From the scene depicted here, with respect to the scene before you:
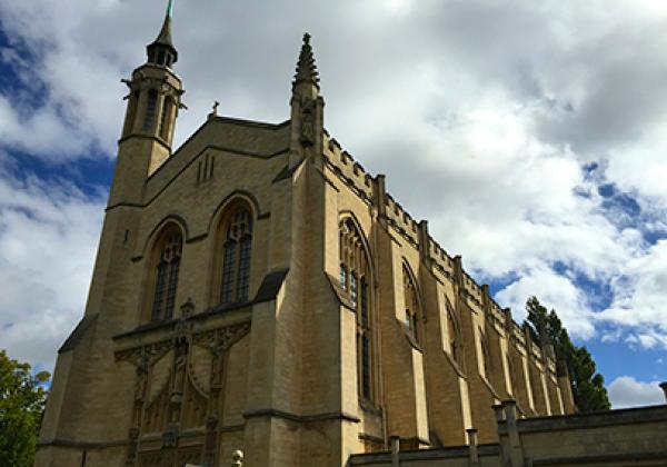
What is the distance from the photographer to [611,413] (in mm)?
10648

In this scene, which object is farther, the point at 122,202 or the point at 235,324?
the point at 122,202

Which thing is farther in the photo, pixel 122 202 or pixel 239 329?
pixel 122 202

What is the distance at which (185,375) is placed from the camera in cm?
1661

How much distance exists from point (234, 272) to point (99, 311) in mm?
5712

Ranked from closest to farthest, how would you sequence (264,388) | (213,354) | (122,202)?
(264,388), (213,354), (122,202)

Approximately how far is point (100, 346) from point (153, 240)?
4.40 m

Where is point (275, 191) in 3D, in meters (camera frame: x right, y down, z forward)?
(-1.87, -1.34, 17.39)

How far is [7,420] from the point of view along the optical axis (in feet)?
75.9

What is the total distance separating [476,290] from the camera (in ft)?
107

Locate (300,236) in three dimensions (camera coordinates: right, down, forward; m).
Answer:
(-1.02, 0.09, 16.78)

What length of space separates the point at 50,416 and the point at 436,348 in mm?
14268

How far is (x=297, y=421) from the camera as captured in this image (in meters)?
14.1

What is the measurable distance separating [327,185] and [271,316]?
5148 mm

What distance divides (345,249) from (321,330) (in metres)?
4.61

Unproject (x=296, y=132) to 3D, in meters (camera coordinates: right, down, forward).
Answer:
(-1.29, -3.47, 18.70)

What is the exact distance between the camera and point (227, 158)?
2042 centimetres

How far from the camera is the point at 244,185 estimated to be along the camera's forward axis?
19234 mm

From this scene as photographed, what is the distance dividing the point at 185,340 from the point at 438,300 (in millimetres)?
11225

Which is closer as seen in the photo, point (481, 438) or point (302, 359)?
point (302, 359)

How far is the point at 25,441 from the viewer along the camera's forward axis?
23281mm

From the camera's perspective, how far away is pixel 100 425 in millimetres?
17859

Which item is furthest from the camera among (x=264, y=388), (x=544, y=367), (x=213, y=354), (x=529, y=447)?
(x=544, y=367)
